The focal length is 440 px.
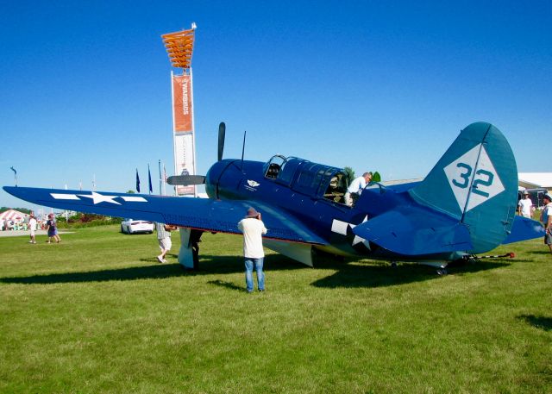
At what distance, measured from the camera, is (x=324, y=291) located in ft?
24.0

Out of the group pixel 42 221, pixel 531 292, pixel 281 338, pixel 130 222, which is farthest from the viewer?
pixel 42 221

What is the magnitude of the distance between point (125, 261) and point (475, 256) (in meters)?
9.68

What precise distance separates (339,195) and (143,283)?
4.64m

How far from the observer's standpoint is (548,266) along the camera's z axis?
9109 millimetres

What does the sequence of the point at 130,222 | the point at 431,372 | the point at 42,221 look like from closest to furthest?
the point at 431,372 → the point at 130,222 → the point at 42,221

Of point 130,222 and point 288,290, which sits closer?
point 288,290

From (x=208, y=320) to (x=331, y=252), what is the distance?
436cm

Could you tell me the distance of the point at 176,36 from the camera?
4500 centimetres

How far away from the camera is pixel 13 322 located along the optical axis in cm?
607

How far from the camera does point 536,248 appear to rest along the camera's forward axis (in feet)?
42.0

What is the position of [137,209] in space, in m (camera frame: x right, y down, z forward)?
(-2.94, 0.26, 9.36)

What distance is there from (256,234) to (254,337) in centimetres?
277

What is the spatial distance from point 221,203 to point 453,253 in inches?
215

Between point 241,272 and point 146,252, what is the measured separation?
7.61 m

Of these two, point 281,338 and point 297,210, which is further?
point 297,210

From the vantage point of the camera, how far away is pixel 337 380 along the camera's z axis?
3.75 m

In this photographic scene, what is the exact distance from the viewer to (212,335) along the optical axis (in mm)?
5133

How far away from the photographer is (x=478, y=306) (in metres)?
5.94

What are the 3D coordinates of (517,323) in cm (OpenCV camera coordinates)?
(280, 147, 513)

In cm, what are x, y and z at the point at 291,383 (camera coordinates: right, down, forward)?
(13, 157, 373)

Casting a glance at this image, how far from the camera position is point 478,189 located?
7461 mm

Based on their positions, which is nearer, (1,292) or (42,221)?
(1,292)
